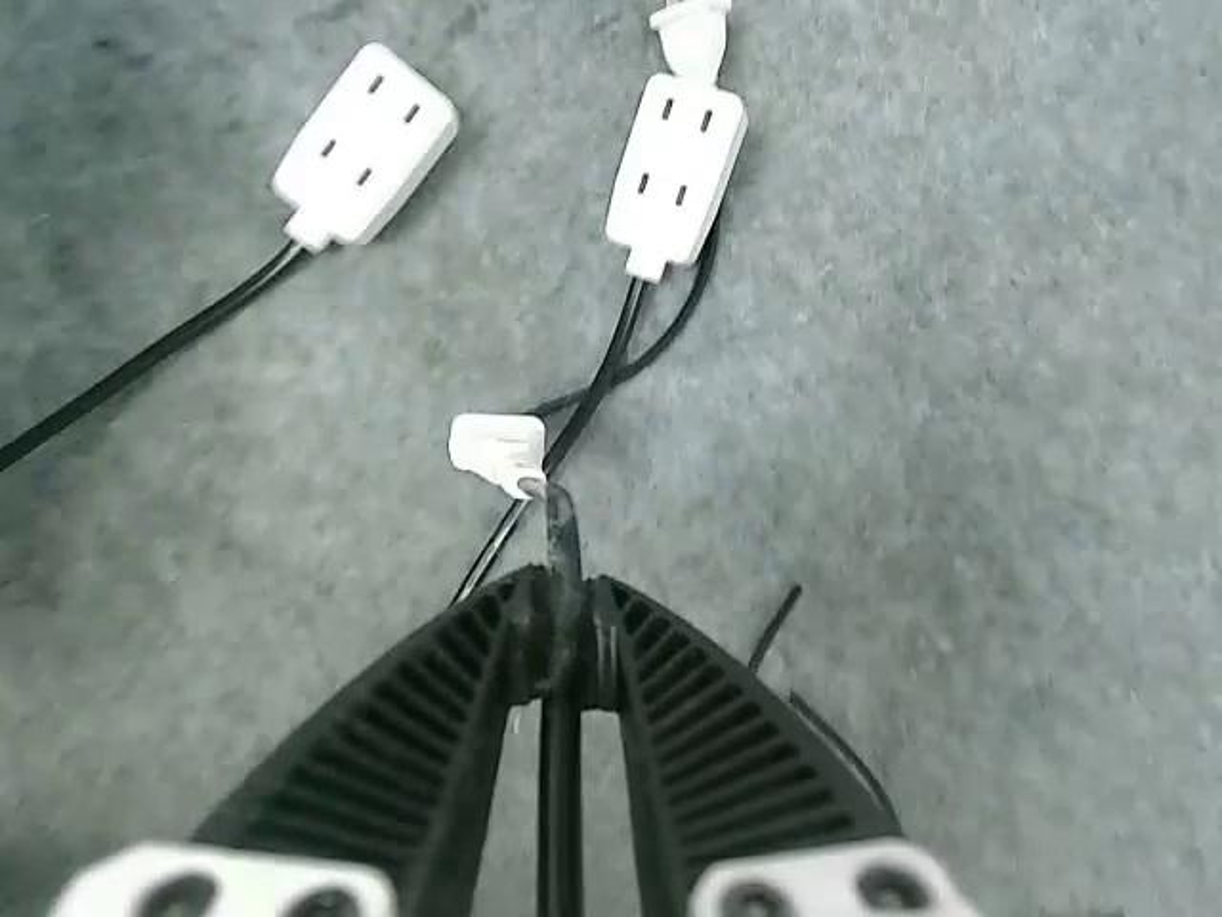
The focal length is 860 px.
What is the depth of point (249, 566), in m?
0.271
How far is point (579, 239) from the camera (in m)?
0.287
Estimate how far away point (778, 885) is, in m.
0.073
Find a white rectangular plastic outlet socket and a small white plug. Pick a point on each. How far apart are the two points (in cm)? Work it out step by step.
White rectangular plastic outlet socket: pixel (690, 128), depth ≈ 28.2 cm
Small white plug: pixel (690, 46), depth ≈ 28.7 cm
Offset across the image ≈ 2.9 cm
Depth offset = 28.7 - 28.2 = 0.5 cm
Distance = sqrt(offset across the image^2 + depth offset^2) = sqrt(2.9^2 + 0.5^2) = 2.9 cm
